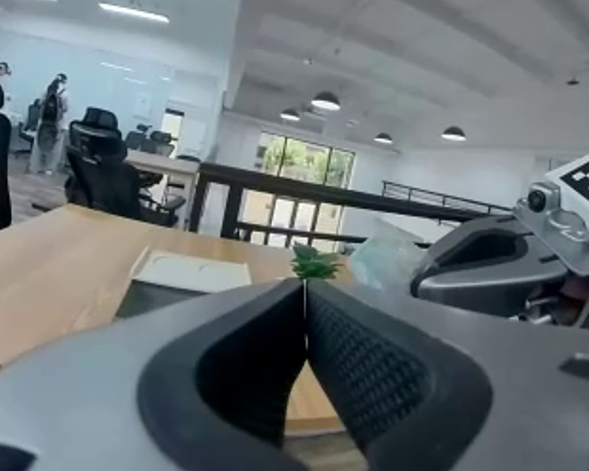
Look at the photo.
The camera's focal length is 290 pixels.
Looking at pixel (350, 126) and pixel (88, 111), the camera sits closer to pixel (88, 111).
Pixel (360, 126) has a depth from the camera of 20.4 feet.
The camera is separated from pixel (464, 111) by 19.3 feet.
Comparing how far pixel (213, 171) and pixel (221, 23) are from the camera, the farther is pixel (221, 23).
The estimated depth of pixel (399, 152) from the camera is 22.4 feet.
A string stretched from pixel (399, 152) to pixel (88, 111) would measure 21.9 feet.
